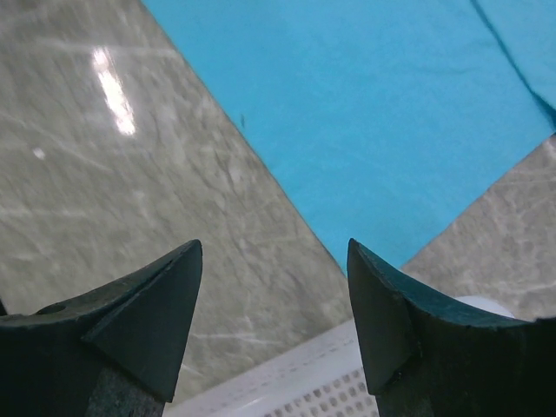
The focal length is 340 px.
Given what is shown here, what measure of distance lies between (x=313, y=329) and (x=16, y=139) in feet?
0.92

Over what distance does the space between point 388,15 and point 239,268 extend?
24.1 centimetres

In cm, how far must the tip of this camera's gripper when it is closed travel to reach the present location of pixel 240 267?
14.4

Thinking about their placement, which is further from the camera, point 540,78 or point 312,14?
point 540,78

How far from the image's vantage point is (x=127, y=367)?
80 mm

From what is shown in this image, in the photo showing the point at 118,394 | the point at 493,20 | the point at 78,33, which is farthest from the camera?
the point at 493,20

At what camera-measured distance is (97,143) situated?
26.3cm

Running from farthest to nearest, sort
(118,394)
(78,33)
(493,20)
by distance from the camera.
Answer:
1. (493,20)
2. (78,33)
3. (118,394)

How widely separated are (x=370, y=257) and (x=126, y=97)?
0.23 metres

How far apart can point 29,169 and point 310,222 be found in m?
0.22

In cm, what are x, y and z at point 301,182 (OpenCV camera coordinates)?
(1.3, -2.1, 28.2)

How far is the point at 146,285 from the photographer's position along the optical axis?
3.71 inches

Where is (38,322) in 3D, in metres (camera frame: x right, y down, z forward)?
(-0.044, 0.021, 0.061)

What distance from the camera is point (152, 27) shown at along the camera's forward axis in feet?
0.85

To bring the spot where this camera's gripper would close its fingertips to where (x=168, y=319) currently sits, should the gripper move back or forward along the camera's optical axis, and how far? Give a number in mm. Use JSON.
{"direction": "back", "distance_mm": 41}

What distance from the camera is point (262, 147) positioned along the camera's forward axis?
0.905 ft

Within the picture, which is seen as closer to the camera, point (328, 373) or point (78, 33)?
point (78, 33)

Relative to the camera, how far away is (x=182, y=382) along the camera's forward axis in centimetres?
29.1

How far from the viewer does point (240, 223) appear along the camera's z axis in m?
0.28

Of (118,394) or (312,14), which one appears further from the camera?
(312,14)

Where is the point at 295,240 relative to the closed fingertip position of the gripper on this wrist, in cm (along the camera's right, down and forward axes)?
(1.5, 1.0, 13.9)

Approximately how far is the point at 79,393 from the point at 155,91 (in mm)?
242

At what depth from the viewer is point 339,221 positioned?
0.952 feet

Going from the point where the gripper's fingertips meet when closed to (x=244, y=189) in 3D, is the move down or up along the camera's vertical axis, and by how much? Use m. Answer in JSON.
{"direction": "up", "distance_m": 0.032}

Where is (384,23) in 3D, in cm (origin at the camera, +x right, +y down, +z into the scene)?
(8.1, -14.8, 27.5)

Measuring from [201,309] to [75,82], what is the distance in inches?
7.99

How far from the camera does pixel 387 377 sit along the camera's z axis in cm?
8.7
